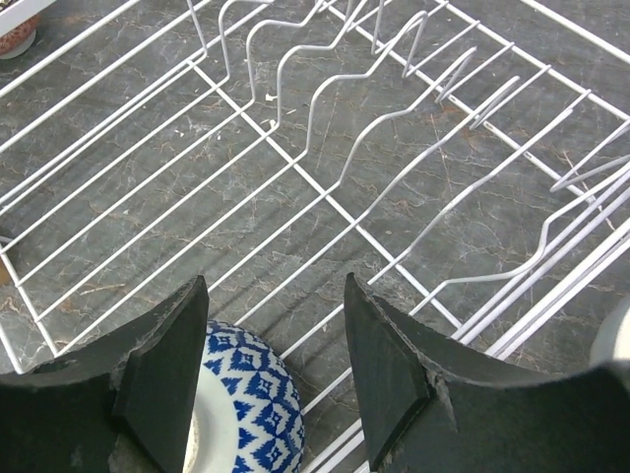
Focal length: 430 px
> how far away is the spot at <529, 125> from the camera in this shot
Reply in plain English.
Approximately 12.0 inches.
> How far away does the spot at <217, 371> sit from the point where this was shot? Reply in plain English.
Estimated at 7.6 inches.
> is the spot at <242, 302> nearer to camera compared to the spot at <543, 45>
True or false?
True
